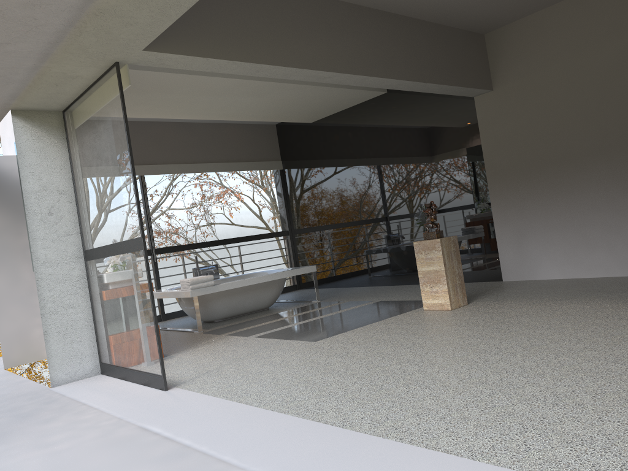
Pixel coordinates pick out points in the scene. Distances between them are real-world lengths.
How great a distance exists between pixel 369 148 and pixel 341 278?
7.21ft

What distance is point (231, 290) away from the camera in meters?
6.88

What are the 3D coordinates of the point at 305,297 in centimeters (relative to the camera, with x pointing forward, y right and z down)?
(830, -14, 103)

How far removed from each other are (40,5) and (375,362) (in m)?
2.89

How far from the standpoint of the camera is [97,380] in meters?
4.48

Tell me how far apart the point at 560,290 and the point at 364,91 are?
3.74 metres

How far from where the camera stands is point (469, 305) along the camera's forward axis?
5.33 metres

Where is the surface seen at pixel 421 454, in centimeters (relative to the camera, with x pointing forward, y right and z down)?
(212, 42, 87)

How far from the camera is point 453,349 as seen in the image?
3.70 m

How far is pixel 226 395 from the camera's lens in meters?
3.41

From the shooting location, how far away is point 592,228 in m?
5.87

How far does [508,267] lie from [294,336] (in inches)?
120

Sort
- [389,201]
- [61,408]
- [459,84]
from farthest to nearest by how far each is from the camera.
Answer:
[389,201], [459,84], [61,408]

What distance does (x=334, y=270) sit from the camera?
9.02m

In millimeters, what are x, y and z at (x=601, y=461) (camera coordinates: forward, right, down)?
(1842, 975, 784)

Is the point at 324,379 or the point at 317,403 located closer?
the point at 317,403

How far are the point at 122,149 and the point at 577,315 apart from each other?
13.2ft

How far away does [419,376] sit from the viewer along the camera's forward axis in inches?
125

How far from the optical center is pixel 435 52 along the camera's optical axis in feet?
19.2

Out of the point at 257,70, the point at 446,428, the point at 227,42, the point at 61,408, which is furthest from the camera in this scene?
the point at 257,70

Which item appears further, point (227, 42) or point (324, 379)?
point (227, 42)

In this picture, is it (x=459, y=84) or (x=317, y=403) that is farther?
(x=459, y=84)

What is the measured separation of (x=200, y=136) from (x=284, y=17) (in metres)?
4.54
